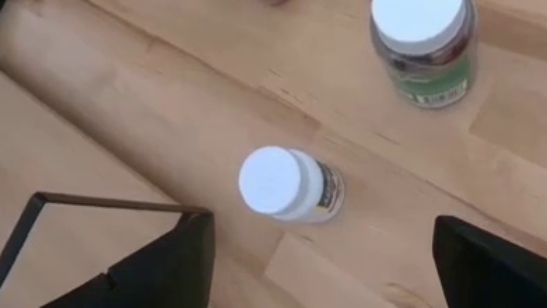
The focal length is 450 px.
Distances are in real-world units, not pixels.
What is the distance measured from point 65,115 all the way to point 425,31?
1.363 ft

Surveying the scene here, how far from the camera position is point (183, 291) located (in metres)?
0.08

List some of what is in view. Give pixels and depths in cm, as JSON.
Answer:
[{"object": "small white-capped bottle", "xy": [290, 185], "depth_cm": 28.5}]

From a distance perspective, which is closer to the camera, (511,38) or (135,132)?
(511,38)

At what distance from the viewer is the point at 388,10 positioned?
255 mm

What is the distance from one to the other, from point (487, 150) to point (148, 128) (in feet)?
1.02

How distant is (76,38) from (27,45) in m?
0.08

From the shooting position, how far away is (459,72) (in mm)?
287

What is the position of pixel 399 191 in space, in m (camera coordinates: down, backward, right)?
(0.029, -0.348, 0.097)

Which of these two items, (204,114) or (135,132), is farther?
(135,132)

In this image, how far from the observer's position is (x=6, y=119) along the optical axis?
0.49m

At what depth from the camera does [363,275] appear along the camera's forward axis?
0.35 m

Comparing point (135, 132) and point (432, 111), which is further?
point (135, 132)

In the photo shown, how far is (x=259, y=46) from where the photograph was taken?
424 mm

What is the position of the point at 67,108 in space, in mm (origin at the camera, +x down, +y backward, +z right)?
(-51, -514, -229)

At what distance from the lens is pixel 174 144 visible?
1.457ft

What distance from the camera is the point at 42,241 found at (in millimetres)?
432
